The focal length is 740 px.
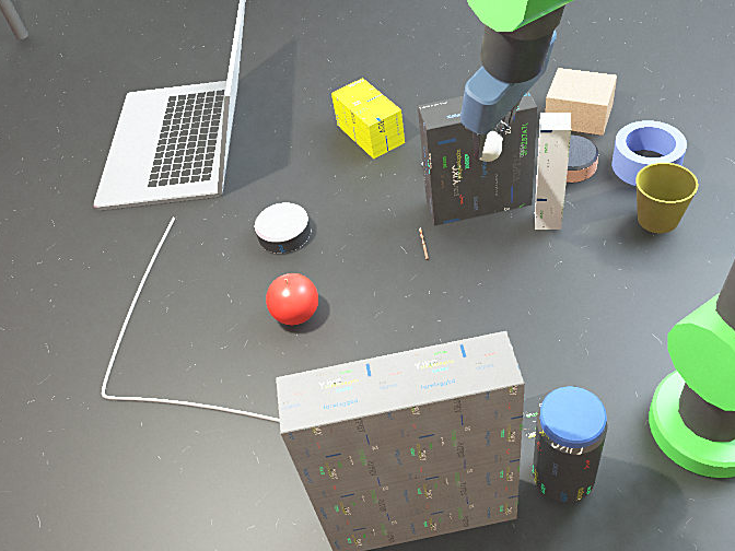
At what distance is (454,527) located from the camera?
839 millimetres

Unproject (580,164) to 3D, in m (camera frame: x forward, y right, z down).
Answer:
(1.165, 0.336, -0.175)

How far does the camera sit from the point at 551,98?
1.240 metres

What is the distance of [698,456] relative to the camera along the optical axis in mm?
832

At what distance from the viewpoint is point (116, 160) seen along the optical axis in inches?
53.51

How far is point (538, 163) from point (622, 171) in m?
0.213

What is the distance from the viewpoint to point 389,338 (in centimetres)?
103.7

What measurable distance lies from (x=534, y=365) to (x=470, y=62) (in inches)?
27.74

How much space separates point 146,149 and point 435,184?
0.580 metres

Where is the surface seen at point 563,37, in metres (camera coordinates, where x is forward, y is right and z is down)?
(1.455, 0.387, -0.469)

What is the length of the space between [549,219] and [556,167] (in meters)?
0.103

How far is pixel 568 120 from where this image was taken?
994 millimetres

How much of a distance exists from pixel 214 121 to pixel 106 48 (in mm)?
431

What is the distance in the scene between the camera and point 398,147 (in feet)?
4.273

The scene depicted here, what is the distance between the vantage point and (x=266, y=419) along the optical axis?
975 mm

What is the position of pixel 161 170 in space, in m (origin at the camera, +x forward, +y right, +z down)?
(1.325, -0.364, -0.187)

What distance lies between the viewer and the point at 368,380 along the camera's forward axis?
0.653m
